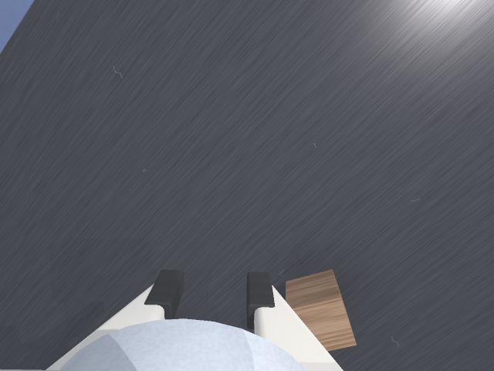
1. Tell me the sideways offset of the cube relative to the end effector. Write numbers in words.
Right: two inches.
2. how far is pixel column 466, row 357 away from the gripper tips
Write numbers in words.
Seven inches.
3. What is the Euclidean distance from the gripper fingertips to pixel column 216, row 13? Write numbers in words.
Six inches.
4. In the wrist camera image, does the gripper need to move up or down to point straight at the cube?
Down.
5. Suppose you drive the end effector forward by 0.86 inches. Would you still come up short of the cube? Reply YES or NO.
YES.
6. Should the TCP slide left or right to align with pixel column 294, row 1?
Right.
